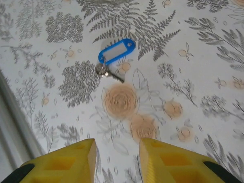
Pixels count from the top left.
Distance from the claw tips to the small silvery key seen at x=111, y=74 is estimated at 0.11 m.
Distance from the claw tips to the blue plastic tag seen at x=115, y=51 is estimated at 0.13 m.
